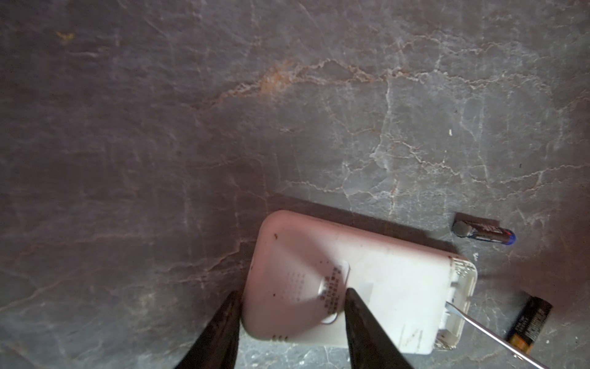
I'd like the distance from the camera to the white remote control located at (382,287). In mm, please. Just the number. 102
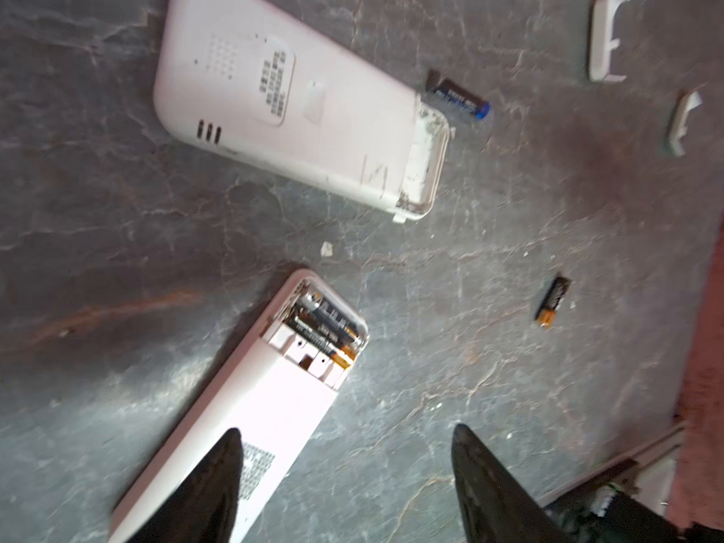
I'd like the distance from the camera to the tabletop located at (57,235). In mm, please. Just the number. 100
